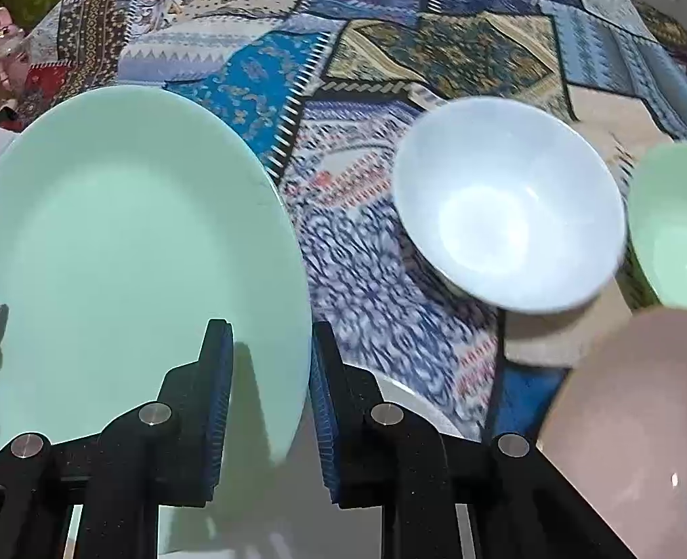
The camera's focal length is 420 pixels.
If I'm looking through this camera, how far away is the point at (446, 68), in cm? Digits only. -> 35.5
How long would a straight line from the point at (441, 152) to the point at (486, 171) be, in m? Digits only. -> 0.038
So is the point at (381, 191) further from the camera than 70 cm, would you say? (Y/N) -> N
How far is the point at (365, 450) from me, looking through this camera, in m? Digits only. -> 0.078
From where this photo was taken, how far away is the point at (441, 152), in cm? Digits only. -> 25.5
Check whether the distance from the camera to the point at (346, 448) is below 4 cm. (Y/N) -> N
